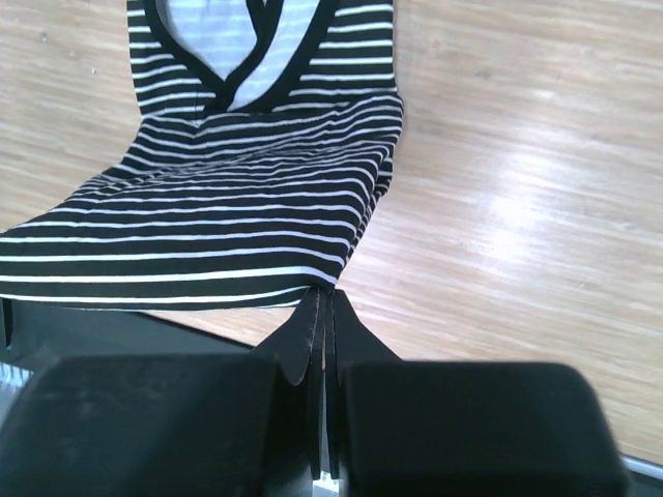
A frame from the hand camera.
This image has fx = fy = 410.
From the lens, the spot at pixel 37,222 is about 7.9in away.
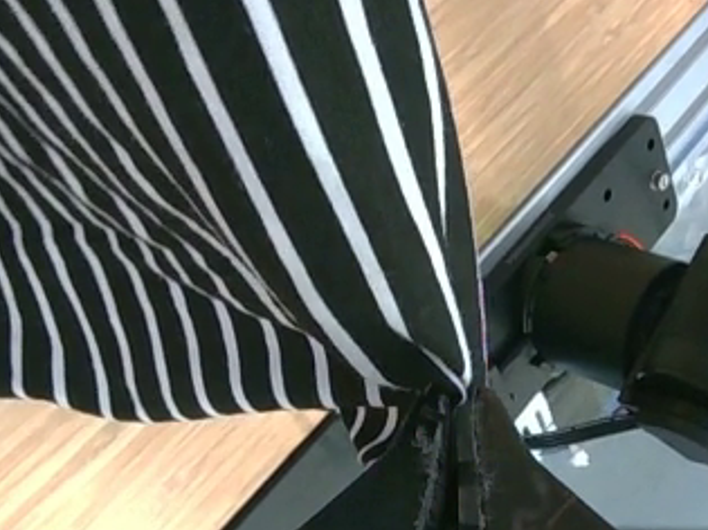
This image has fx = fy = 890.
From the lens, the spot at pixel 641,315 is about 13.5in away.
